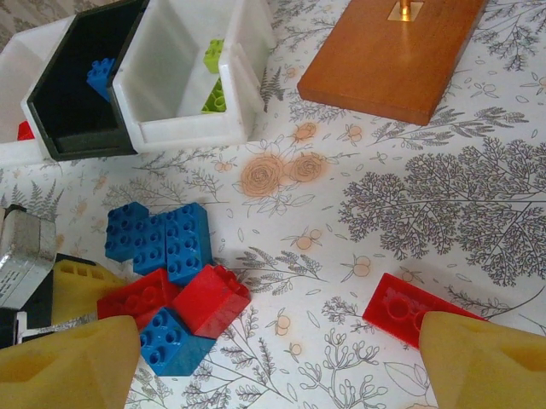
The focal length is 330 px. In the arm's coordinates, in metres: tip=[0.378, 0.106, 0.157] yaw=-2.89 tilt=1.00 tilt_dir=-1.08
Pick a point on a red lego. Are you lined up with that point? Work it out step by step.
Red lego: at (398, 306)
Where the gripper would land, going straight down: (355, 364)
Gap right in the image ~ 0.033 m
Gap up in the image ~ 0.028 m
Image right, in the arm's axes = (cos(yaw), sin(yaw)) = (cos(-2.89), sin(-2.89)) = (-0.969, -0.249)
Image up, in the arm's axes = (-sin(yaw), cos(yaw)) = (0.249, -0.969)
Move = gap right * image right + gap up * image up = 0.033 * (-0.969, -0.249) + 0.028 * (0.249, -0.969) = (-0.025, -0.035) m
Goal = tip + move = (0.378, 0.106) + (-0.025, -0.035) = (0.353, 0.071) m
Length of the move = sqrt((-0.025)**2 + (-0.035)**2) = 0.043 m
Lined up (within 0.02 m)? 0.043 >= 0.02, so no
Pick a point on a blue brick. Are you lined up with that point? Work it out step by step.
Blue brick: at (173, 353)
Where the gripper would land, going straight down: (355, 364)
Gap right in the image ~ -0.109 m
Gap up in the image ~ 0.008 m
Image right, in the arm's axes = (cos(yaw), sin(yaw)) = (cos(-2.89), sin(-2.89)) = (-0.969, -0.249)
Image up, in the arm's axes = (-sin(yaw), cos(yaw)) = (0.249, -0.969)
Move = gap right * image right + gap up * image up = -0.109 * (-0.969, -0.249) + 0.008 * (0.249, -0.969) = (0.108, 0.019) m
Goal = tip + move = (0.378, 0.106) + (0.108, 0.019) = (0.486, 0.125) m
Length of the move = sqrt(0.108**2 + 0.019**2) = 0.110 m
Lined up (within 0.02 m)? 0.110 >= 0.02, so no
